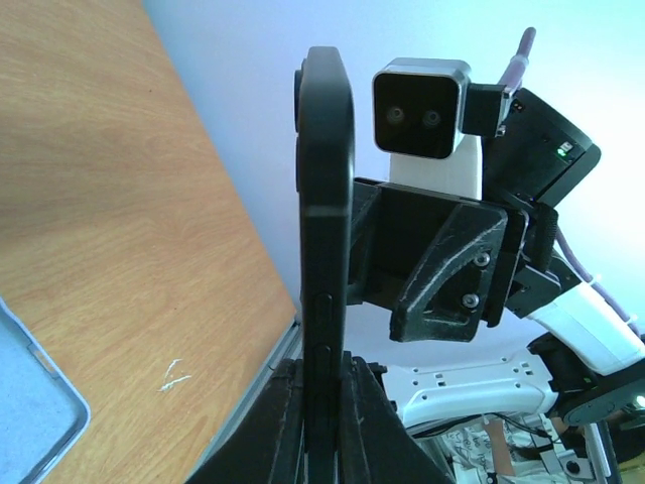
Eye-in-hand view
Comparing the spot at (60, 110) and the spot at (469, 125), the more distant object is the spot at (60, 110).
As far as I can tell, the spot at (26, 265) is 0.293 metres from the camera.
The spot at (639, 210) is at a depth of 0.627 metres.
In this image, the depth of the spot at (490, 122) is roughly 0.181 metres.
Along the optical axis, the spot at (418, 54) is offset behind the spot at (471, 125) by 0.483 metres.
